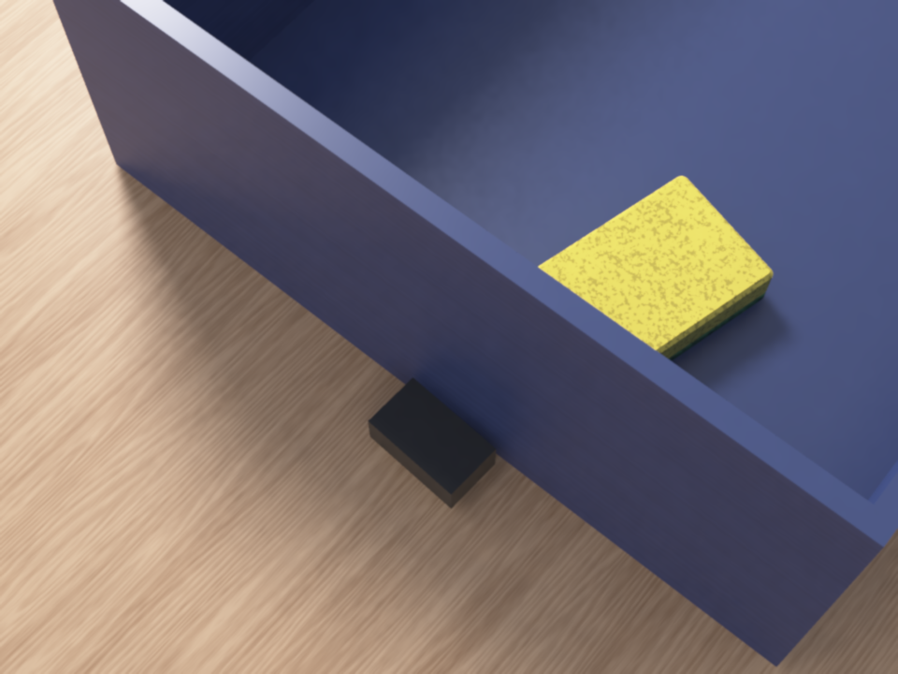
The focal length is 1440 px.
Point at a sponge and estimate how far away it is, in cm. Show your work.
Pixel: (665, 270)
Edge pixels: (619, 215), (703, 338)
Size in pixels = sqrt((703 - 619)**2 + (338 - 215)**2) = 149 px
Actual size ~ 7.0 cm
Distance from the camera = focal length * actual size / size in pixels = 1440 * 7.0 / 149 = 67.7 cm
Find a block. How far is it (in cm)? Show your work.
Pixel: (432, 442)
Edge pixels: (387, 402), (476, 481)
Size in pixels = sqrt((476 - 387)**2 + (481 - 402)**2) = 119 px
Actual size ~ 5.4 cm
Distance from the camera = focal length * actual size / size in pixels = 1440 * 5.4 / 119 = 65.3 cm
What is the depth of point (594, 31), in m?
0.76
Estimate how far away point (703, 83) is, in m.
0.74
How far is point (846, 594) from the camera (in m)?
0.63
